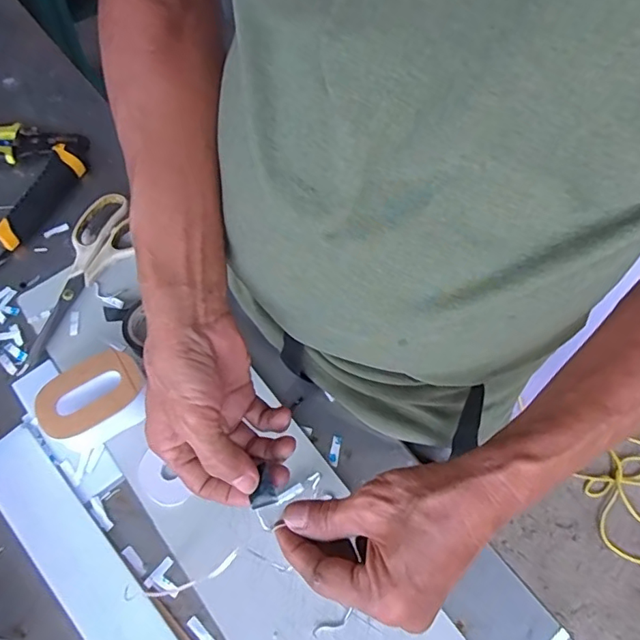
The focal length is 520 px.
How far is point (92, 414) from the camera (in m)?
0.42
